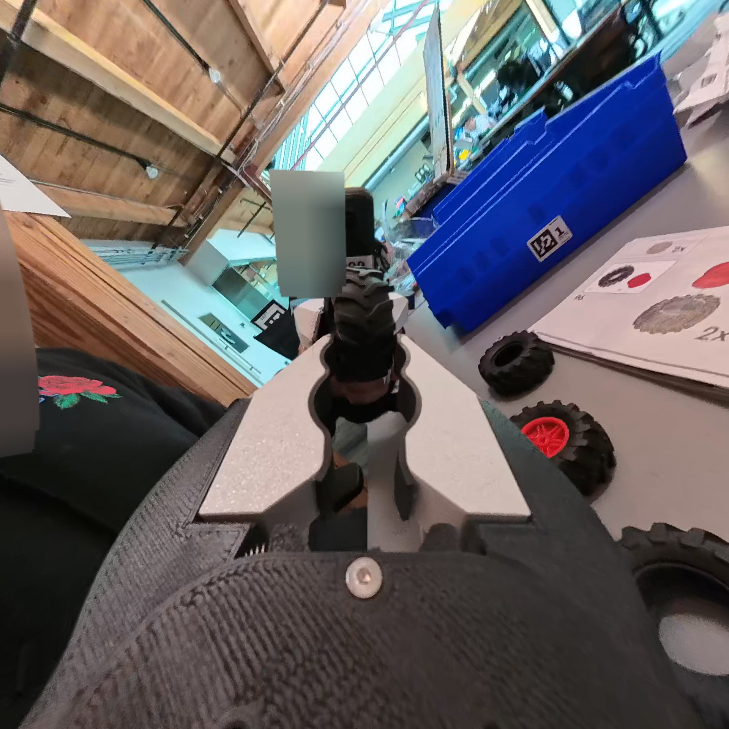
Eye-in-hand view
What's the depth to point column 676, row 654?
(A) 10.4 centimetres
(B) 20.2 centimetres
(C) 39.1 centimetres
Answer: A
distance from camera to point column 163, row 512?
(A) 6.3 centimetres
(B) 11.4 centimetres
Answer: A
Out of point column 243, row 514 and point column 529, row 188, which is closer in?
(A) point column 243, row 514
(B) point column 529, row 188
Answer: A
